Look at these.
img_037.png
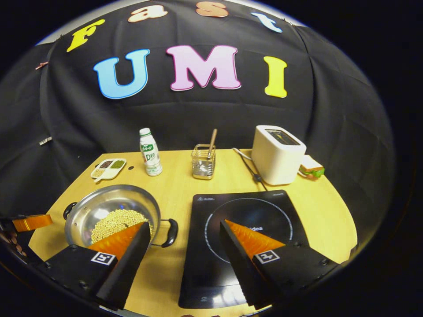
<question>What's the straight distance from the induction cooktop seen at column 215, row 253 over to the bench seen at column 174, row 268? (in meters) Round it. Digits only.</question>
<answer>0.11</answer>
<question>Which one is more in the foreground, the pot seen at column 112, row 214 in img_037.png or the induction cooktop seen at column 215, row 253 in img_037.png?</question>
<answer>induction cooktop</answer>
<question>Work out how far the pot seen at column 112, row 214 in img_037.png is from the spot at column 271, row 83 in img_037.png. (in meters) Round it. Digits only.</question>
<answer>1.07</answer>
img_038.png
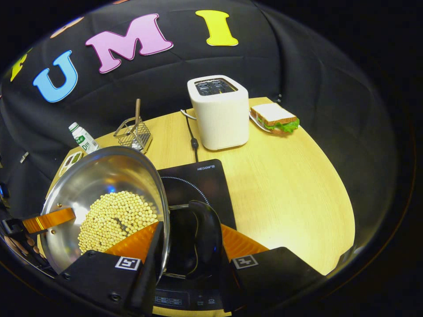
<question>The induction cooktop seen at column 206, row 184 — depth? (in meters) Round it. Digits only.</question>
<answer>0.26</answer>
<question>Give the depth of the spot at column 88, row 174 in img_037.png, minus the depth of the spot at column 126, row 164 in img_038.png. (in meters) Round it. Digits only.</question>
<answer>0.32</answer>
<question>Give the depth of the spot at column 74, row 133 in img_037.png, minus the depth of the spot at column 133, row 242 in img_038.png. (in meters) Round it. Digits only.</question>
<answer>0.52</answer>
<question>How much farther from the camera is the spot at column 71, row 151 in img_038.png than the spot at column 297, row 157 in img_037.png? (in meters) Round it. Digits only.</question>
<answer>0.16</answer>
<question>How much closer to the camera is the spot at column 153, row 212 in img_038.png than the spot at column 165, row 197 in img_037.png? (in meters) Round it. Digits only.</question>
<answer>0.25</answer>
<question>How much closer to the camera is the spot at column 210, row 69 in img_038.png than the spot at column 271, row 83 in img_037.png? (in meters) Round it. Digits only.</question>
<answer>0.12</answer>
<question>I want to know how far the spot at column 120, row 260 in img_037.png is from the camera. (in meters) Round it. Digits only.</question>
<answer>0.05</answer>
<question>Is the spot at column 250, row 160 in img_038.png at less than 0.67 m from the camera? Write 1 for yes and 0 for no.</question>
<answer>1</answer>
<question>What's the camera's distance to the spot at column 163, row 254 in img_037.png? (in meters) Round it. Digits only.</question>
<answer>0.25</answer>
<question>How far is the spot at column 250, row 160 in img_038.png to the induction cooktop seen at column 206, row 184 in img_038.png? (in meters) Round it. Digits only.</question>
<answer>0.15</answer>
